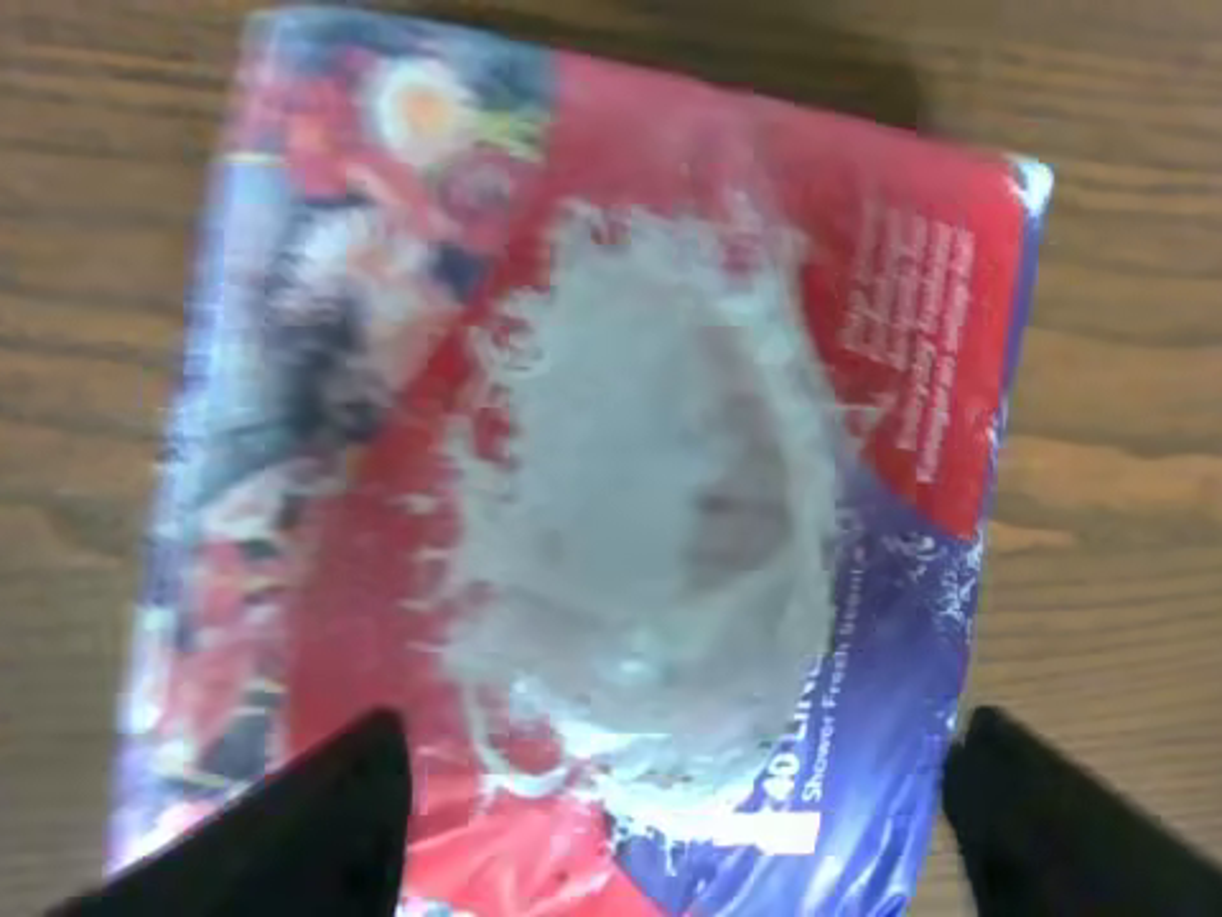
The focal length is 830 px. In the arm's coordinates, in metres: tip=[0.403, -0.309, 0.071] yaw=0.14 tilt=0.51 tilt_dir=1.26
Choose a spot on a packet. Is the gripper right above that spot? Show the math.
Packet: pixel (619, 485)
Spot straight below the gripper: (644, 711)
Gap right in the image ≈ -0.004 m
Gap up in the image ≈ 0.030 m
Image right, in the arm's axes = (cos(yaw), sin(yaw)) = (cos(0.14), sin(0.14)) = (0.990, 0.140)
Image up, in the arm's axes = (-sin(yaw), cos(yaw)) = (-0.140, 0.990)
Move = gap right × image right + gap up × image up = -0.004 × (0.990, 0.140) + 0.030 × (-0.140, 0.990) = (-0.008, 0.029) m
Target = tip + move = (0.403, -0.309) + (-0.008, 0.029) = (0.395, -0.280) m
Length of the move = √((-0.008)² + 0.029²) = 0.030 m
Lined up (within 0.02 m)? 0.030 ≥ 0.02, so no
